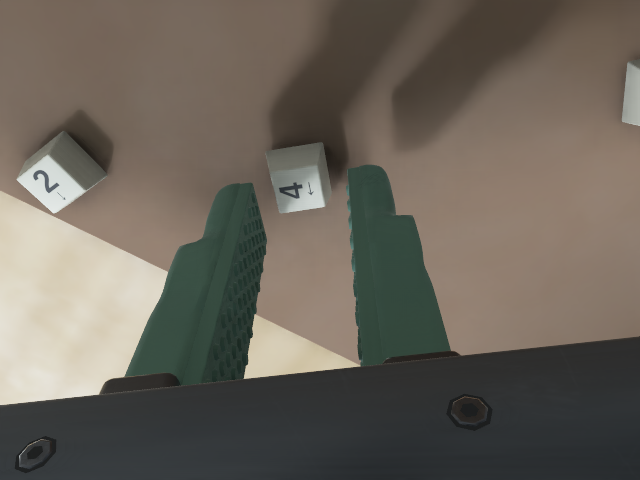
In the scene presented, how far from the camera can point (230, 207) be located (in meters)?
0.135

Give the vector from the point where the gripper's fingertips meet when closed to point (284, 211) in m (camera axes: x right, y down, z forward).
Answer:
(-0.007, 0.001, 0.008)

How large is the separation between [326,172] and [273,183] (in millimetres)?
18

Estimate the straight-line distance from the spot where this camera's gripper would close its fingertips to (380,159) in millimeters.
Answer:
30

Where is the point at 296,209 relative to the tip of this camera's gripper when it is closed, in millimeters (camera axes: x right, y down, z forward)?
(-3, 1, 8)

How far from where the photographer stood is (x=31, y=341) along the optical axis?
0.215 metres

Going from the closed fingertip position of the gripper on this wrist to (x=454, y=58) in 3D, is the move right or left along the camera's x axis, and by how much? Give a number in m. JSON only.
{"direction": "right", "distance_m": 0.042}

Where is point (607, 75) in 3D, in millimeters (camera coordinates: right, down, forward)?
(81, -47, 151)

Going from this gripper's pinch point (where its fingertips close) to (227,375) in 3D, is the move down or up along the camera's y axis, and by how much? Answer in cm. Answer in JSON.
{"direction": "down", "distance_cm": 3.6}

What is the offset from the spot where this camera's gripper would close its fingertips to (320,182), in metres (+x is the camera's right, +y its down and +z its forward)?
(0.004, -0.007, 0.003)

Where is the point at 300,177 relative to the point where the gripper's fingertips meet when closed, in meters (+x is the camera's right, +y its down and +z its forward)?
(-0.002, -0.008, 0.002)

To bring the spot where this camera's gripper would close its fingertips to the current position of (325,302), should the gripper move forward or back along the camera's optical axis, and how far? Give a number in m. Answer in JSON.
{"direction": "forward", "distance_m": 0.042}

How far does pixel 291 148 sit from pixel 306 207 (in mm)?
19

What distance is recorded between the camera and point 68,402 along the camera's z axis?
6.9cm

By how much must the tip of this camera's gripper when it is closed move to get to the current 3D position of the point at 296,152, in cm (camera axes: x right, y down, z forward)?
(-0.3, -1.6, 0.7)

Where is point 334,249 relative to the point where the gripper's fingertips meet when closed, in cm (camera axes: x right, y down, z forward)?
(0.9, 1.3, 3.0)

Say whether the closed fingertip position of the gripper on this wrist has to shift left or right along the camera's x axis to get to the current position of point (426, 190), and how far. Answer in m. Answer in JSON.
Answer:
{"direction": "right", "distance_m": 0.038}

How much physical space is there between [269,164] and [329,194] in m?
0.022

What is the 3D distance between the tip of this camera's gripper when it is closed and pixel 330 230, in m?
0.028

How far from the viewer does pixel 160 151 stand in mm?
163
